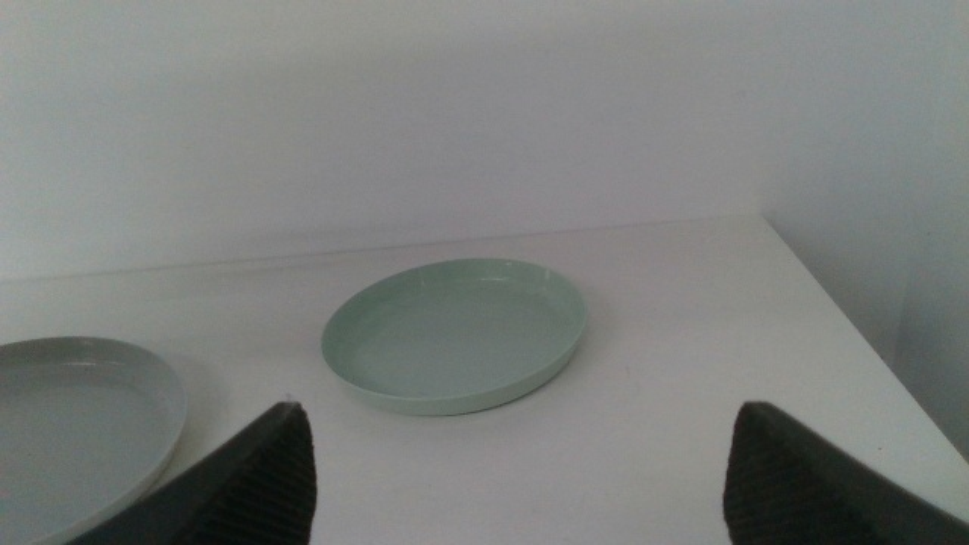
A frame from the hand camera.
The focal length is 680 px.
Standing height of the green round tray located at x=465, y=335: 0.018m
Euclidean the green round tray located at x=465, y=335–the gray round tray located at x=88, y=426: 0.250m
